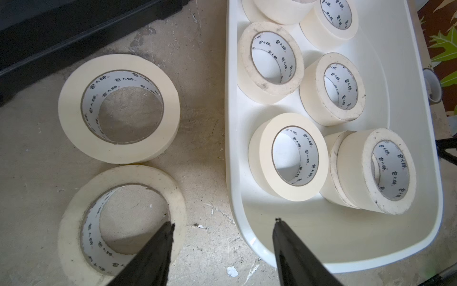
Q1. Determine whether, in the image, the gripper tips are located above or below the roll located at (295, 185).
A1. Below

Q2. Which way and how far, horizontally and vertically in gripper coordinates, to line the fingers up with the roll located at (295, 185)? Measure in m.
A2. Right: 0.095 m and down: 0.063 m

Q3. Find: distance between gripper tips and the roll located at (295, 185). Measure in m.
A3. Approximately 0.157 m

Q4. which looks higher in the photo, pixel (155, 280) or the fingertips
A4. The fingertips

